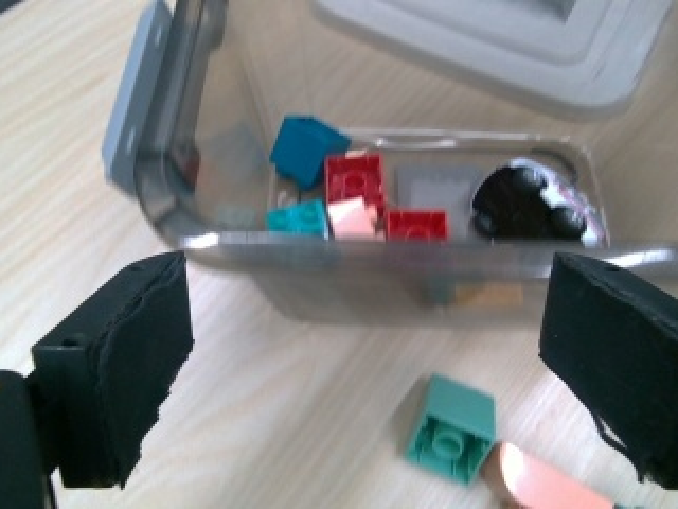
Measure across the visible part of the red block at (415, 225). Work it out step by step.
Physical size: about 3.3 cm
Edge pixels: (386, 225), (448, 225)
Size in the image = 448 - 386 = 62 px
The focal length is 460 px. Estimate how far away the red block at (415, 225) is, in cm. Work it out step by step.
Depth = focal length * physical size / size in the image = 460 * 3.3 / 62 = 24.5 cm
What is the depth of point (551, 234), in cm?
22.4
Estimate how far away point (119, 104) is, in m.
0.169
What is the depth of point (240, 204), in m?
0.218
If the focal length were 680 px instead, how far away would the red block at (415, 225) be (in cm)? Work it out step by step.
Depth = focal length * physical size / size in the image = 680 * 3.3 / 62 = 36.2 cm
